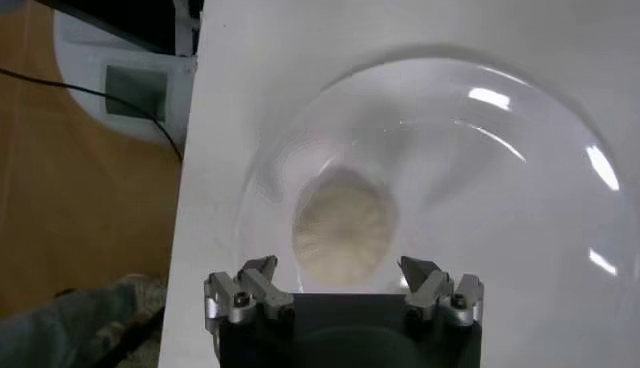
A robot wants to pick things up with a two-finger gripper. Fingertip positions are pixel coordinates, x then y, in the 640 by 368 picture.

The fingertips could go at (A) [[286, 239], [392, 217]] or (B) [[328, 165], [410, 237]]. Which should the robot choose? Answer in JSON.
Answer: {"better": "A", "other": "slips"}

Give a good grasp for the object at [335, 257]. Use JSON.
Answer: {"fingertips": [[288, 221], [393, 249]]}

